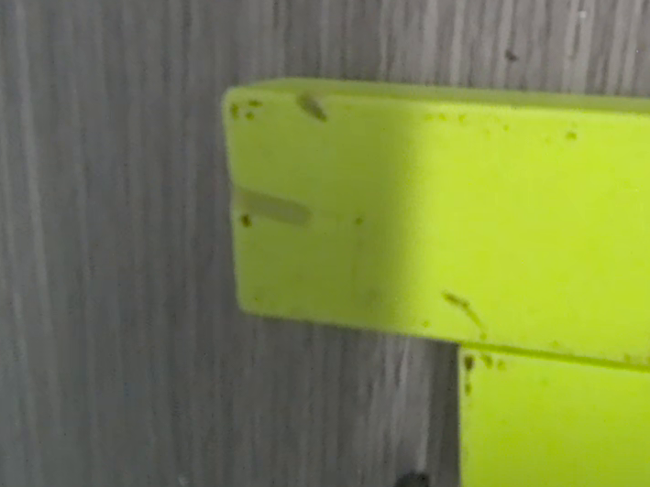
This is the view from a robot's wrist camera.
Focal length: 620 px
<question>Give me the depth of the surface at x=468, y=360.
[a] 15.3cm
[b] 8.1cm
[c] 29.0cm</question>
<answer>b</answer>
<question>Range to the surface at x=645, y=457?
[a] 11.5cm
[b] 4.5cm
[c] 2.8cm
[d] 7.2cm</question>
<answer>d</answer>
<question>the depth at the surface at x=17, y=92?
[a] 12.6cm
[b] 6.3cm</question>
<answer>a</answer>
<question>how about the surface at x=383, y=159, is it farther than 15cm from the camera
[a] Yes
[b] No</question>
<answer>b</answer>
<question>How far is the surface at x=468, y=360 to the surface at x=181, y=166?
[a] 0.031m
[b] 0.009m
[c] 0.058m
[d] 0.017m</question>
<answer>c</answer>
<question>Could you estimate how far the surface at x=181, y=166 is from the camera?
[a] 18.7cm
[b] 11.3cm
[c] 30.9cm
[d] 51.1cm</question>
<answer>b</answer>
